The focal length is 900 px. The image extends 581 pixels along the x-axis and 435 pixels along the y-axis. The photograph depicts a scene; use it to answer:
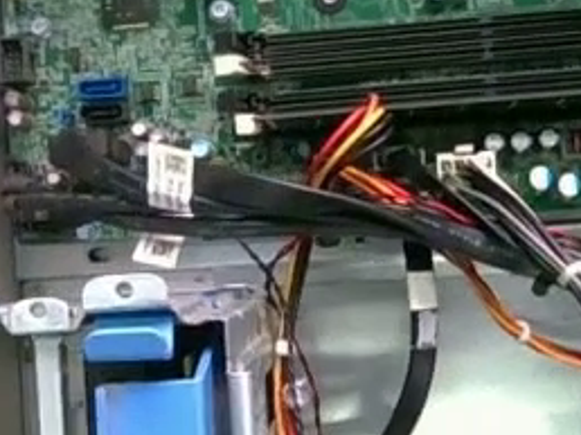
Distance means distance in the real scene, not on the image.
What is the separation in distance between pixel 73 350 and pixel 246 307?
0.054 metres

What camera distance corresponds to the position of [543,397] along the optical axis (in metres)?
0.322

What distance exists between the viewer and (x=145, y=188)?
0.813 ft

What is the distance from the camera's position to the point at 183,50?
0.317 meters

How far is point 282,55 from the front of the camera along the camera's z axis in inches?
12.17

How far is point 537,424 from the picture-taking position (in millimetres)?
322

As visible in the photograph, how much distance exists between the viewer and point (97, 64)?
318 mm

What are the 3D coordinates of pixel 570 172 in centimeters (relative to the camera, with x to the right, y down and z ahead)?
(9.4, -1.5, 30.5)

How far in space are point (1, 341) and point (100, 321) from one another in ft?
0.490

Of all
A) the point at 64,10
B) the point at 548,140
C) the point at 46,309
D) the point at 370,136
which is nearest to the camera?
the point at 46,309

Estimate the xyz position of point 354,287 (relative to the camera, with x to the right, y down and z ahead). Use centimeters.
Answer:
(2.3, 2.6, 32.7)

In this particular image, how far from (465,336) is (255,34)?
5.12 inches

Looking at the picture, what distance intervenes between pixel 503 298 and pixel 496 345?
0.058ft

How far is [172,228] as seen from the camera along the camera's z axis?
0.255m

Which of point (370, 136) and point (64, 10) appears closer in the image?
point (370, 136)

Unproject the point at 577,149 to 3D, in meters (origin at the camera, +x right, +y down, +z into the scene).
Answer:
(0.095, -0.022, 0.301)

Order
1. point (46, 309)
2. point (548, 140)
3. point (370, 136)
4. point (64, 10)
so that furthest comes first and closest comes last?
point (64, 10) → point (548, 140) → point (370, 136) → point (46, 309)

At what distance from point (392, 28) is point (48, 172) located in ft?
0.429

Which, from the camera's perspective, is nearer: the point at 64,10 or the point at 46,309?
the point at 46,309

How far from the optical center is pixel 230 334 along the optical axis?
0.191 metres

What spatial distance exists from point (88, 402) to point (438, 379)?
0.573 ft

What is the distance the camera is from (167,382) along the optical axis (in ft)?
0.573
